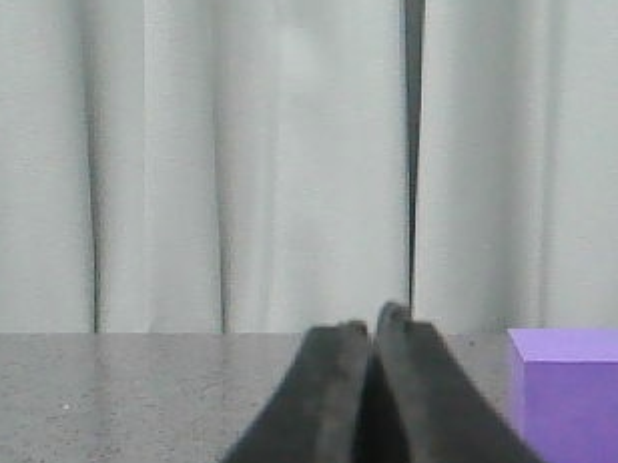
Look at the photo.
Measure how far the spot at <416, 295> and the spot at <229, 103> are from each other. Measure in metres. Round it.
0.20 metres
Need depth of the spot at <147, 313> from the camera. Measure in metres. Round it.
0.77 metres
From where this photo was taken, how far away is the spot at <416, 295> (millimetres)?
748 millimetres
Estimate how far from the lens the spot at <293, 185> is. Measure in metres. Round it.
0.75 metres
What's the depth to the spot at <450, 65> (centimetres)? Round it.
71 centimetres
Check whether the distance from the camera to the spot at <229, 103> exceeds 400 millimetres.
yes
